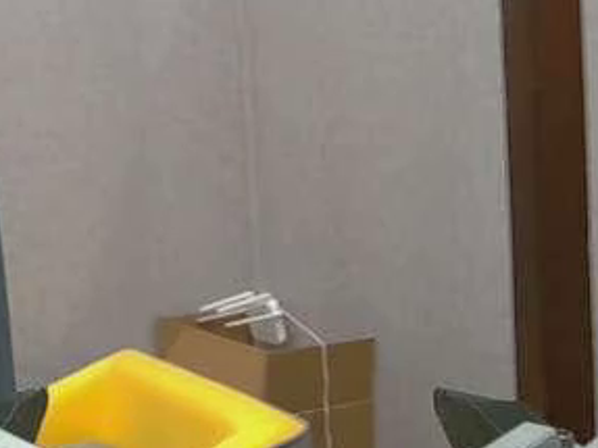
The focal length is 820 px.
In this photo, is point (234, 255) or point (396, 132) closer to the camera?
point (396, 132)

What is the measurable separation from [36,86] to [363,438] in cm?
120.4

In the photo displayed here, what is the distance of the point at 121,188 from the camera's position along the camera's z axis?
2206 mm

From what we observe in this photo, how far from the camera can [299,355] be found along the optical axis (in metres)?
1.741

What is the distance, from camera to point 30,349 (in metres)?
2.072

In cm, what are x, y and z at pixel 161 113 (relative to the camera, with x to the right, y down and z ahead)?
(-38.7, -31.0, 226.2)

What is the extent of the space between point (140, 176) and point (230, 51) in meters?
0.458

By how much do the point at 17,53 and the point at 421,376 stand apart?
1.297 m

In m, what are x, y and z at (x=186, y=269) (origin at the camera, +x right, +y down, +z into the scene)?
(-0.323, 0.131, 2.311)

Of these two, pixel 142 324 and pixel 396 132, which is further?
pixel 142 324

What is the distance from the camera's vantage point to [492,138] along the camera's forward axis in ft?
4.698

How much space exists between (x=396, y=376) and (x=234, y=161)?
982 millimetres

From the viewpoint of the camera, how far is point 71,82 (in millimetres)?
2126

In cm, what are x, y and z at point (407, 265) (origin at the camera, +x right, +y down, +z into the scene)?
(20.1, 7.9, 158.0)

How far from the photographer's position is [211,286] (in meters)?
2.354

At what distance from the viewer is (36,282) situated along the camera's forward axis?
2089mm

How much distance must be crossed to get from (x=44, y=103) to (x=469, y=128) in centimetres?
115.7

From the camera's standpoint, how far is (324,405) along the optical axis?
1.720 metres

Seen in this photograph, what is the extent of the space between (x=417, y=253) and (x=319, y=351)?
320 millimetres

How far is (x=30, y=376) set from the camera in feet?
6.775
